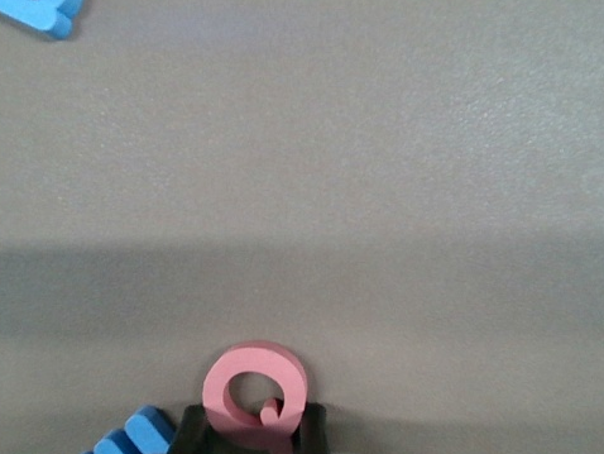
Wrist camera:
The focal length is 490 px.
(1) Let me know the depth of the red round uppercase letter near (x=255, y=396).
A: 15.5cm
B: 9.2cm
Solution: A
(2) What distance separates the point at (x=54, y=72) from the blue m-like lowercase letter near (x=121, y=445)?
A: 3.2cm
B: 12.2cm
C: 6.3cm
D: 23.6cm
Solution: B
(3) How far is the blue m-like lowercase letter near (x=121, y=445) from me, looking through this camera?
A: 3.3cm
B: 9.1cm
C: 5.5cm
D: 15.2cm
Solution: D
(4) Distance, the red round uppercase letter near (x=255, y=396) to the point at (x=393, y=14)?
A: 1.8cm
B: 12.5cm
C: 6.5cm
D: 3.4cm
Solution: B
